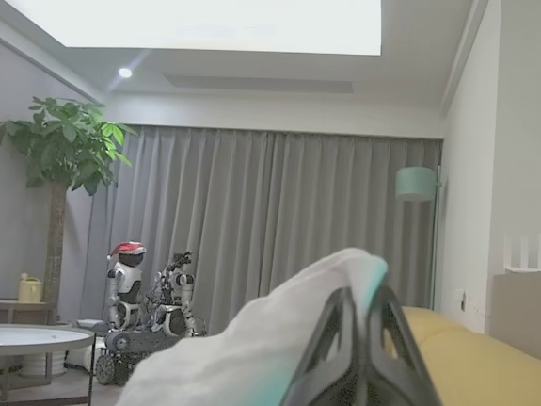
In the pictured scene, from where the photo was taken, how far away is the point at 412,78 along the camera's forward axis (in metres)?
3.57

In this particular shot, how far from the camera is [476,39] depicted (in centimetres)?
259.3

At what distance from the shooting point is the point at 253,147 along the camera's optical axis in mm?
4306

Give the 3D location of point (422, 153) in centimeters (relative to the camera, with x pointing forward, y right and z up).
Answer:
(396.2, 132.2, 44.3)

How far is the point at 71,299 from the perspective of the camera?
4079 millimetres

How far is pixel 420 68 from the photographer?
3.40 meters

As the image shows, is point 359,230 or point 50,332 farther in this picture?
point 359,230

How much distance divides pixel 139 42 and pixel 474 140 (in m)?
2.40

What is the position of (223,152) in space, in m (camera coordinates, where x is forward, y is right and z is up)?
(4.357, -0.398, 0.439)

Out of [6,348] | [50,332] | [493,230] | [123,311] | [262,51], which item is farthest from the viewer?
[123,311]

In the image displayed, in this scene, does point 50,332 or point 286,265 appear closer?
point 50,332

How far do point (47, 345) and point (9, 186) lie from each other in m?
1.77

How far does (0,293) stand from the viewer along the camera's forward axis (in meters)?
3.46

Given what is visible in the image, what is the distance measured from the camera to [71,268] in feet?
13.39

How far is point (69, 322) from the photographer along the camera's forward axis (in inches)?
157.86

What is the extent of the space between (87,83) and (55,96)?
0.44 m

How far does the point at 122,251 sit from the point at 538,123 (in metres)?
3.27

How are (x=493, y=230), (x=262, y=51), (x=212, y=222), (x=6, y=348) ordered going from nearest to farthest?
(x=493, y=230)
(x=6, y=348)
(x=262, y=51)
(x=212, y=222)

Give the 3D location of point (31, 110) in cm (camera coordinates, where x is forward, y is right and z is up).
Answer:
(381.9, -170.8, 64.9)

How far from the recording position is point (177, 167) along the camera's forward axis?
4.43 metres

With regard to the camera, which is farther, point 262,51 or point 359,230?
point 359,230

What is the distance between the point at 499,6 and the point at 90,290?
12.400ft

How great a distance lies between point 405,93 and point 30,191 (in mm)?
2979
